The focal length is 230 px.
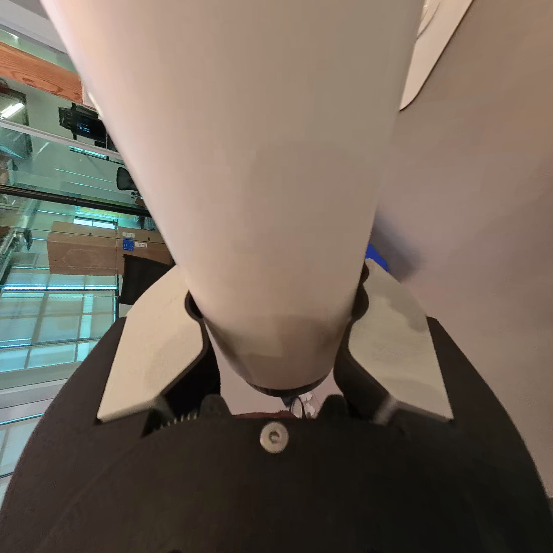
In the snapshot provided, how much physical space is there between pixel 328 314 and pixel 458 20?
45.0 cm

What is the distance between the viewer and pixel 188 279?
0.075 metres

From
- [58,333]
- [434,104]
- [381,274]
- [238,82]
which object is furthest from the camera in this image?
[58,333]

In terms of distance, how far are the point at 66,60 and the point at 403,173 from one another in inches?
171.07

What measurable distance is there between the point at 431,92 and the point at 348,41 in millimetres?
408

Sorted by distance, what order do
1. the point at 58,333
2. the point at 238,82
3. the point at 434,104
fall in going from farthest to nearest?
1. the point at 58,333
2. the point at 434,104
3. the point at 238,82

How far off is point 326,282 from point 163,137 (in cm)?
5.1

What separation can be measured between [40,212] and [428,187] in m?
5.585

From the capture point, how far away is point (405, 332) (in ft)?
0.257

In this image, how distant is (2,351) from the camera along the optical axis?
415.0 cm

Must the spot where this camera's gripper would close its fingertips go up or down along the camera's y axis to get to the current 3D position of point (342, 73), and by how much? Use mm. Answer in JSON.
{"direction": "up", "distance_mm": 22}

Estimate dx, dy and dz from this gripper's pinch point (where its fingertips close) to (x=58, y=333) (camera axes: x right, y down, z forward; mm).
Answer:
(-4456, 1169, 4609)

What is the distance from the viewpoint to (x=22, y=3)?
98.52 inches

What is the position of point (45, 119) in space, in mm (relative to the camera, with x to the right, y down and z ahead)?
(-4576, -3107, 4587)

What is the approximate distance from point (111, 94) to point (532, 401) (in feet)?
1.244

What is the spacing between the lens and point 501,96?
26.0 centimetres

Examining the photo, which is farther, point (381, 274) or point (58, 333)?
point (58, 333)

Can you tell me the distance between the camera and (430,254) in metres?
0.313

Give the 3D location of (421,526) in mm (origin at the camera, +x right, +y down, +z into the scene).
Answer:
(24, 41, 38)

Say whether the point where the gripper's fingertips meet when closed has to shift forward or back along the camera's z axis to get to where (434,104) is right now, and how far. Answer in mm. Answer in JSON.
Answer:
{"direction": "forward", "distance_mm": 172}

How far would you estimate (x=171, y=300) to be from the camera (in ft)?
0.302

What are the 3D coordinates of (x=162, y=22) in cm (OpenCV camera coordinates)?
(-1.5, -3.5, 3.2)

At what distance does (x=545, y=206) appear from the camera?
23.1cm

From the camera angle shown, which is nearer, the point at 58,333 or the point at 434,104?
the point at 434,104

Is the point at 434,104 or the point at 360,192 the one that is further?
the point at 434,104

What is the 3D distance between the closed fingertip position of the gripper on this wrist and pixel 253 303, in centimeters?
7.7

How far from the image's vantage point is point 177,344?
0.244ft
